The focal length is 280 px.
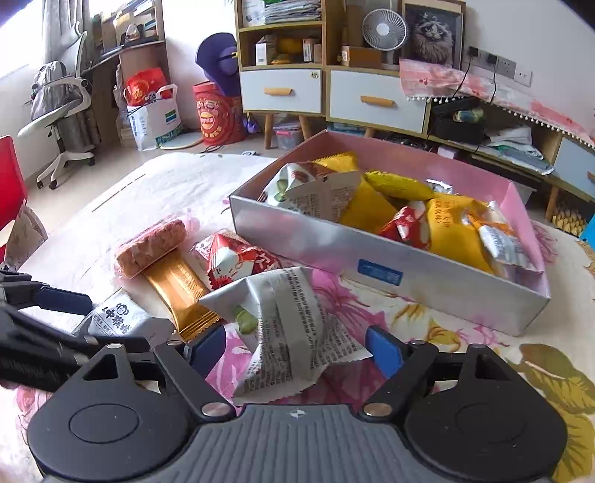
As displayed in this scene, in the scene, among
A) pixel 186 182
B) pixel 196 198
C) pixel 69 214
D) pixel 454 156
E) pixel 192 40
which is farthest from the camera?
pixel 192 40

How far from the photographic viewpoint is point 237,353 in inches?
6.57

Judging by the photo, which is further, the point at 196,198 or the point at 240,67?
the point at 240,67

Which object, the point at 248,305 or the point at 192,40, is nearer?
the point at 248,305

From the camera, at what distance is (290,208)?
19.8 cm

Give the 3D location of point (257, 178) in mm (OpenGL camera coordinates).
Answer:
(-37, 74, -232)

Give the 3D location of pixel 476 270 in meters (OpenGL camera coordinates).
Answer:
(0.109, -0.005, -0.145)

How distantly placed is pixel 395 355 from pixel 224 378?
105 millimetres

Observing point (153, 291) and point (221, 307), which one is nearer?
point (221, 307)

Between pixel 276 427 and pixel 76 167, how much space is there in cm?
229.8

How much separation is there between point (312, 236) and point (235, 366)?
0.333 feet

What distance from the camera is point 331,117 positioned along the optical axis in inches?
38.34

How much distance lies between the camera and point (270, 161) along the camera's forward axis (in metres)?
0.375

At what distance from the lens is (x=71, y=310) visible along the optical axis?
0.557 ft

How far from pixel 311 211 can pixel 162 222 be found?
0.459ft

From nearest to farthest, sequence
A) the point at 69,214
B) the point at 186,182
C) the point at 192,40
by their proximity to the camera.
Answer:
the point at 186,182, the point at 69,214, the point at 192,40

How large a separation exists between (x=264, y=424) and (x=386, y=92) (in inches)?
41.30

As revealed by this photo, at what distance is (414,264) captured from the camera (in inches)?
6.50

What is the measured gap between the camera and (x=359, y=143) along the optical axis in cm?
32.0

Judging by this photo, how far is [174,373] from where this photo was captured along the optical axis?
0.230ft

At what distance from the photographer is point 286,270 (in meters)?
0.130

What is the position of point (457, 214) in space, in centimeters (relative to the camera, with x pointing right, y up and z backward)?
(13.0, 3.9, -19.8)

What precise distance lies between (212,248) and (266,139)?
1163 millimetres
